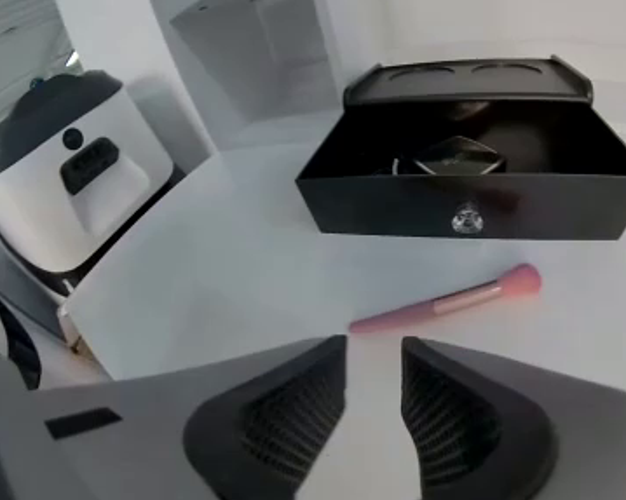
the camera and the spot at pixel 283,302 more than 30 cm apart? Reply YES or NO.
NO
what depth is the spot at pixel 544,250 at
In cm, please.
Approx. 13.5 cm
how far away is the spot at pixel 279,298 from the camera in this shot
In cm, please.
Approx. 19.7 cm
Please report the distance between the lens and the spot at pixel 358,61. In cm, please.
Approx. 29.4 cm
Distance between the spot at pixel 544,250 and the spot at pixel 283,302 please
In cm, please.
Approx. 18.8 cm
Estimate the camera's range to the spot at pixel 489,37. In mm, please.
Approx. 294 mm
